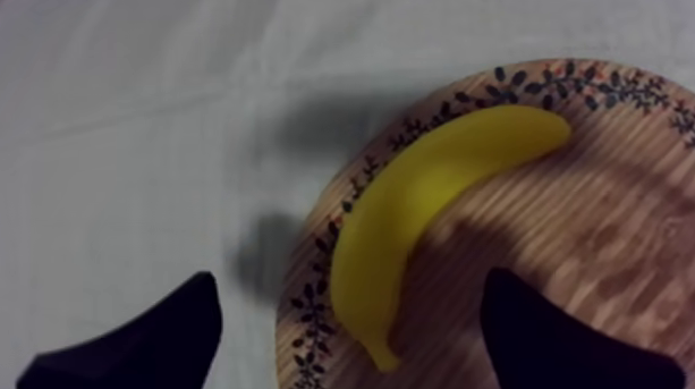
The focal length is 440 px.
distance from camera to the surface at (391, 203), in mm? Around 186 mm.
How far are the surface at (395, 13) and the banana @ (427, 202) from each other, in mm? The distance is about 119 mm.
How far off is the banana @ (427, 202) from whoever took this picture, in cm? The depth is 18.3 cm.
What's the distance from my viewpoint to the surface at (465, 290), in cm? About 21.4 cm.
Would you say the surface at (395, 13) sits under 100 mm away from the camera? no
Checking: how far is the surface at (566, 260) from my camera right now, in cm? Close to 19.8 cm.
